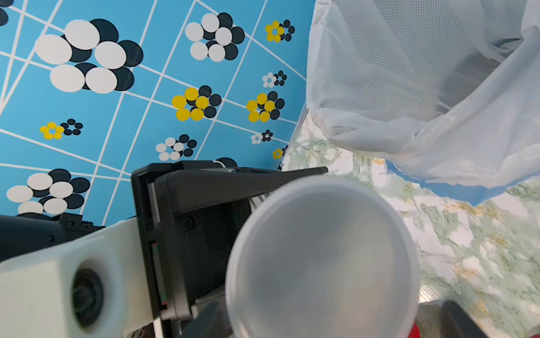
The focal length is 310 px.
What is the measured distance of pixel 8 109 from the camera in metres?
0.593

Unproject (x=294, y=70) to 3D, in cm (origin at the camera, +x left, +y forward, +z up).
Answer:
(-6.9, 76.4, 23.5)

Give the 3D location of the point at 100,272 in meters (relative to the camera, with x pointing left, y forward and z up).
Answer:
(0.057, 0.121, -0.033)

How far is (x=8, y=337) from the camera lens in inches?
3.88

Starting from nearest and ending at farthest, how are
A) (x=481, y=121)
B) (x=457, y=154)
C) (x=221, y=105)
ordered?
(x=481, y=121) → (x=457, y=154) → (x=221, y=105)

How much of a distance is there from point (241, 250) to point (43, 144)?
682mm

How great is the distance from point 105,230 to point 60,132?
57.2cm

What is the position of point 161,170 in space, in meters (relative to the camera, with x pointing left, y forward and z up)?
(0.059, 0.186, 0.000)

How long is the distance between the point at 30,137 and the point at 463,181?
70.0 centimetres

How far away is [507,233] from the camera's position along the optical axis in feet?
1.156

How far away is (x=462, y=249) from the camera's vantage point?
0.395 metres

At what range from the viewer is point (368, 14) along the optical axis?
32.5 centimetres

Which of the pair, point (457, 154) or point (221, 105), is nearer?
point (457, 154)

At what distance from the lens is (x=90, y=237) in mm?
124

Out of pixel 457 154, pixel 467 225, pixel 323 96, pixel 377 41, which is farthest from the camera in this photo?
pixel 467 225

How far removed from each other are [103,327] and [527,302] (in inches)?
16.80

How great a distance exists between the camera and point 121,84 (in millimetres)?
636

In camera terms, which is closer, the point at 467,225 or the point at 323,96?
the point at 323,96

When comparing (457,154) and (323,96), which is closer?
(457,154)

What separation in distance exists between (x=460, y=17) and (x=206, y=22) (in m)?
0.478

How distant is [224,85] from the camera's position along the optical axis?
714 mm

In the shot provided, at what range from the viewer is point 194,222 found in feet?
0.606

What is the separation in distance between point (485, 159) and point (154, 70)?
60.9cm
